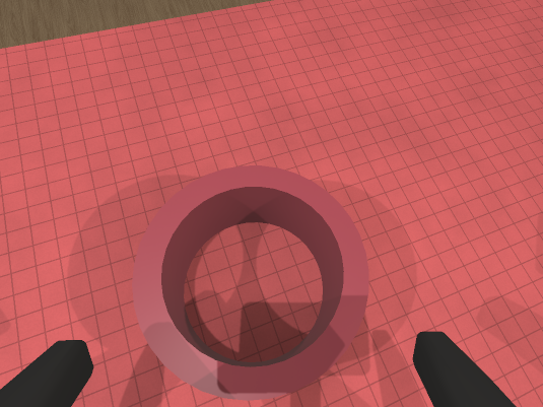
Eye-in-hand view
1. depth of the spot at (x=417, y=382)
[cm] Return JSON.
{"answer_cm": 17.0}
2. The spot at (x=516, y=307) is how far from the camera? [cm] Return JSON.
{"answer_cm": 18.8}
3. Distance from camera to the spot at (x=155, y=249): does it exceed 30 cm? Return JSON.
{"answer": false}
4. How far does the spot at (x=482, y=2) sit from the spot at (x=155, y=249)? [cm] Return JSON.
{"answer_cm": 34.0}
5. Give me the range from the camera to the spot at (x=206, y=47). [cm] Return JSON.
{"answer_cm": 25.4}
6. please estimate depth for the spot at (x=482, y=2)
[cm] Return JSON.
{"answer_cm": 29.3}
